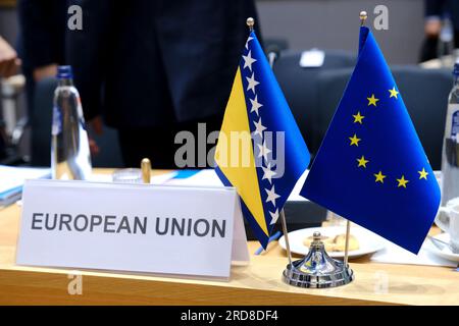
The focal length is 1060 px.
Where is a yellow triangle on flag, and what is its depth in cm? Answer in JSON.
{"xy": [240, 152], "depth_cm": 146.8}
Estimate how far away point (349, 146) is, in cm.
138.7
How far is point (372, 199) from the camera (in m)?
1.387
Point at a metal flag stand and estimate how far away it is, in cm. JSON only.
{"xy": [317, 256], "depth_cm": 140.8}
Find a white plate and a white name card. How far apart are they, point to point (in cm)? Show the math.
White plate: pixel (330, 231), depth ≈ 166.1 cm
White name card: pixel (131, 227), depth ≈ 144.2 cm
Difference in the image plane ≈ 29.4 cm
Depth difference = 166.1 − 144.2 = 21.9 cm
Total distance = √(difference in the image plane² + depth difference²) = √(29.4² + 21.9²) = 36.7 cm
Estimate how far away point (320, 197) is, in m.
1.405
